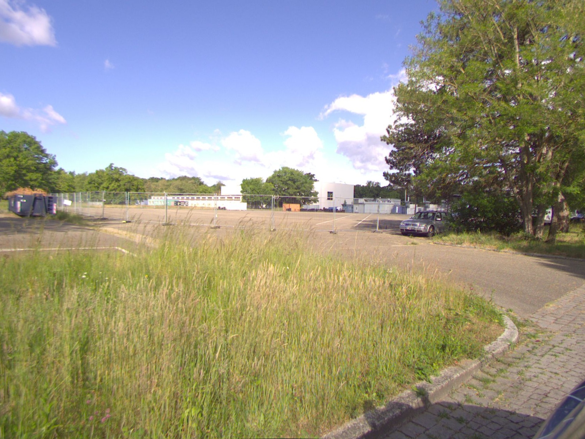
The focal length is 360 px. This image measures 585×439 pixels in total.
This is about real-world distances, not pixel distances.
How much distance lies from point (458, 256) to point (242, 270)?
807cm

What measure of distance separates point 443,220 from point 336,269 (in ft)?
46.2

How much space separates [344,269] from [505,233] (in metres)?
13.9

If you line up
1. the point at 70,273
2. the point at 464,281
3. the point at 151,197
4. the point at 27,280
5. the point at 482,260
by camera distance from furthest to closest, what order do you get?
the point at 151,197 > the point at 482,260 > the point at 464,281 > the point at 70,273 > the point at 27,280

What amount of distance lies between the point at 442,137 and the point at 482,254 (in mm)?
11631

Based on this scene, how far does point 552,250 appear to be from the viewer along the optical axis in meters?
13.5

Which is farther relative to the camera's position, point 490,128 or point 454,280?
point 490,128

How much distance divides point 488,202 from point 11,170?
236ft

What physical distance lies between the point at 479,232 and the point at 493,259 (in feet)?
22.1

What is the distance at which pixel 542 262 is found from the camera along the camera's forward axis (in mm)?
11156

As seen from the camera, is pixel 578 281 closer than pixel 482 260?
Yes

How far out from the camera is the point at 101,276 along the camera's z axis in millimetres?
4842

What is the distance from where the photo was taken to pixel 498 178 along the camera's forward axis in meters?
19.8

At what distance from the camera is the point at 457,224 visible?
18.1m

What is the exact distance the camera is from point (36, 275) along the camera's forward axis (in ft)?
14.6

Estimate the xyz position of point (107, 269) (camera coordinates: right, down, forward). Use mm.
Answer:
(-2586, 680, 5052)

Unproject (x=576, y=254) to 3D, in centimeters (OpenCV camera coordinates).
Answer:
(997, 119, 1294)

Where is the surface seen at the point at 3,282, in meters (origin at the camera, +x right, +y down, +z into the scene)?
(-3.29, 0.70, 4.09)

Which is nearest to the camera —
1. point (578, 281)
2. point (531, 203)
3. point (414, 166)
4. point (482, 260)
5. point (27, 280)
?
point (27, 280)

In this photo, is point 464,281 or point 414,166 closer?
point 464,281

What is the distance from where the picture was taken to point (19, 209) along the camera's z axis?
25.0m

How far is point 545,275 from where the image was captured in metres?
8.75

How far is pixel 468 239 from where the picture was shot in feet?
53.0
